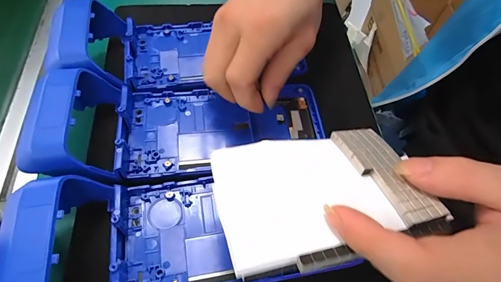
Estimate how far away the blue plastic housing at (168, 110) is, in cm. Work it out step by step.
Endpoints: (28, 111), (324, 134)
Real size ≈ 24.3 cm
Size in the image = √((324 − 28)² + (134 − 111)²) = 297 px
Focal length ≈ 320 px
Distance from the camera = focal length × real size ÷ size in the image = 320 × 24.3 ÷ 297 = 26.2 cm
